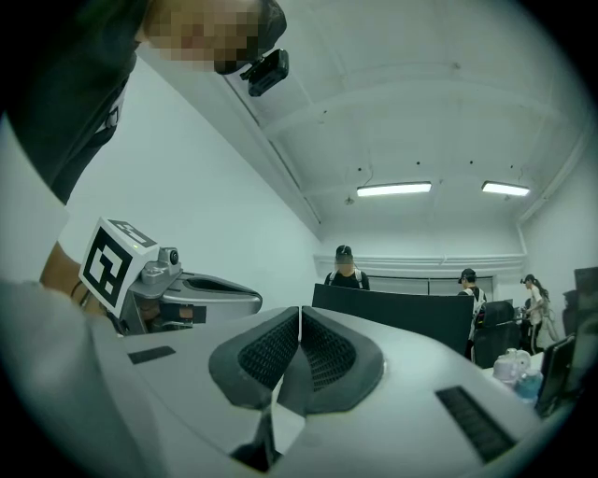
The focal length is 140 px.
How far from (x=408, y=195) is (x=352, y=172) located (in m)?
1.320

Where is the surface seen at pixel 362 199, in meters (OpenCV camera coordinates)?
(1.387, -0.886, 3.024)

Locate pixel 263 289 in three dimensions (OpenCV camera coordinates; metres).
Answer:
(-0.518, 0.717, 1.827)

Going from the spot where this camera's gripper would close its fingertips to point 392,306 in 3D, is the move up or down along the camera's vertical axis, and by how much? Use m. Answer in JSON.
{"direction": "down", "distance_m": 0.178}

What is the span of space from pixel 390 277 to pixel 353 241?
1.298m

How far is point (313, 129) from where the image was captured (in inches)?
77.57

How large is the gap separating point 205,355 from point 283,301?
2360 mm

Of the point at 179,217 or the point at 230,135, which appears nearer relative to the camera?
the point at 179,217

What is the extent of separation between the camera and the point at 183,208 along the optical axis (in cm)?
102.5

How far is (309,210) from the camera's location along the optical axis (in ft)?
11.506

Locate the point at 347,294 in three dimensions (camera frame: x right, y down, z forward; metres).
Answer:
(0.166, 0.208, 0.479)

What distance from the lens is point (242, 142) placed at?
1.769m

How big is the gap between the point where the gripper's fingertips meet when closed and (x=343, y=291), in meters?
0.440

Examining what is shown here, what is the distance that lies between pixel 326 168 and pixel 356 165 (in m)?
0.592

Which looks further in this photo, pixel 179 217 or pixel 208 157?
pixel 208 157

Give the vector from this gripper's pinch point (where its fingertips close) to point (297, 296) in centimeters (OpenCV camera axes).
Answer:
(-7.2, 107.4, 246.7)

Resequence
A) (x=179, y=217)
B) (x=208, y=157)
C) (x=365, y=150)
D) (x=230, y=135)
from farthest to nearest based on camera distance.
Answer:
(x=365, y=150), (x=230, y=135), (x=208, y=157), (x=179, y=217)

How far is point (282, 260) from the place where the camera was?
2277 mm

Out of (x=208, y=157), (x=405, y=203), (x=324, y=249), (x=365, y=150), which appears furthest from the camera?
(x=324, y=249)

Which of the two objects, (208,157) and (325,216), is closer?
(208,157)

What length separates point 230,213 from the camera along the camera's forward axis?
1483 mm

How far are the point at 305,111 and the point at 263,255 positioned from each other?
6.974 ft

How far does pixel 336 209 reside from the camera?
3.590m

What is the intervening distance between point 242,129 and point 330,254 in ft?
10.498

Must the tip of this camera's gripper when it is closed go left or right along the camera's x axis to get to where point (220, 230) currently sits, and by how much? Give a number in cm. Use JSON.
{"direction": "left", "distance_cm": 84.6}

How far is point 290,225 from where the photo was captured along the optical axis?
2.600m

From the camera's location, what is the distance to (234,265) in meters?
1.461
